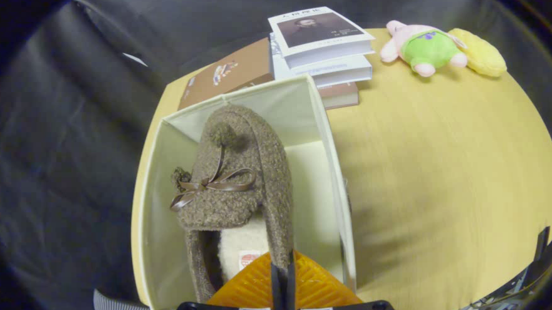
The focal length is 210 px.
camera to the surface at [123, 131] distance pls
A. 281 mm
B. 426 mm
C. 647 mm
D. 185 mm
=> C
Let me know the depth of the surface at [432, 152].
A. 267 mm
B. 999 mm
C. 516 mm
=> A
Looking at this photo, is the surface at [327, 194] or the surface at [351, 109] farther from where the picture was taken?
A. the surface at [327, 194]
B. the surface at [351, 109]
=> B
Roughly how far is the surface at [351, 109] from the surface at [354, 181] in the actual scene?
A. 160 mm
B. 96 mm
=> A
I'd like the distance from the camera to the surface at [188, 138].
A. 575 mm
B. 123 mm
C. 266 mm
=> C
